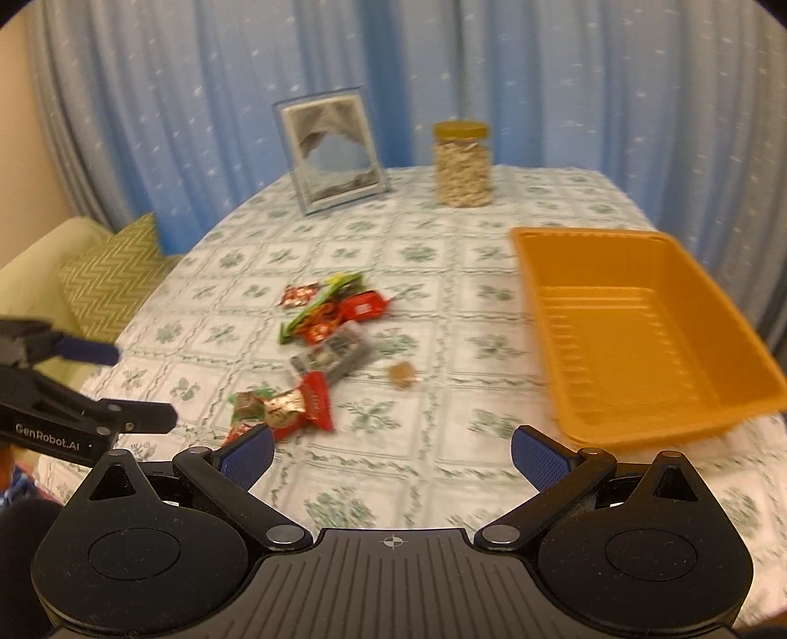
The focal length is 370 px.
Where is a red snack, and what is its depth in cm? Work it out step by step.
Location: (370, 304)
Opposite edges: (340, 314), (385, 300)
Span in pixels = √((385 - 340)² + (314 - 300)²) = 47 px
Physical span ≈ 4.7 cm
Depth = focal length × physical span / span in pixels = 370 × 4.7 / 47 = 37.0 cm
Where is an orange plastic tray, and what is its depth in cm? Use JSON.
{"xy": [651, 356], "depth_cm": 28.8}
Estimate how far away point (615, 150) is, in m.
0.722
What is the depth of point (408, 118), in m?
0.765
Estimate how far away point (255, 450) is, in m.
0.107
